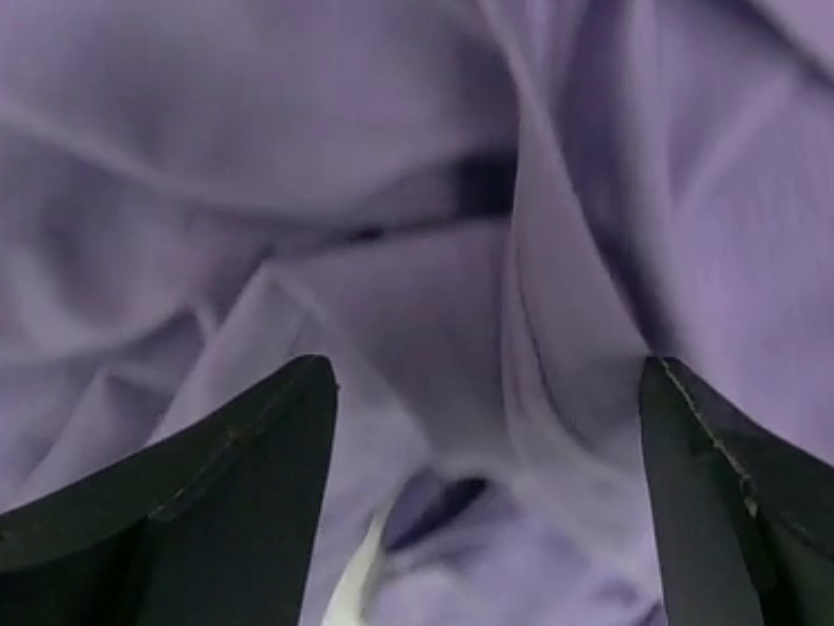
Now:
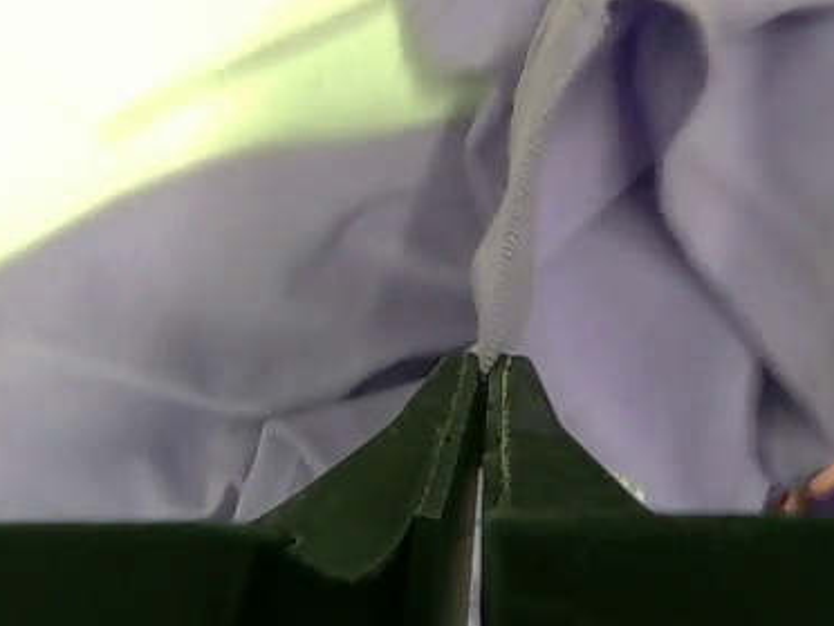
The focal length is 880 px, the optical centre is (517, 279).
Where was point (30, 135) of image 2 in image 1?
out of view
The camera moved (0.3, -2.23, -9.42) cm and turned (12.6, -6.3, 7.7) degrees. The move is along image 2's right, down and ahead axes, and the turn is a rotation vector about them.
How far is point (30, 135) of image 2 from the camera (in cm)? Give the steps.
Same point in image 1: out of view, so can't triangulate
Estimated depth ≈ 25.1 cm
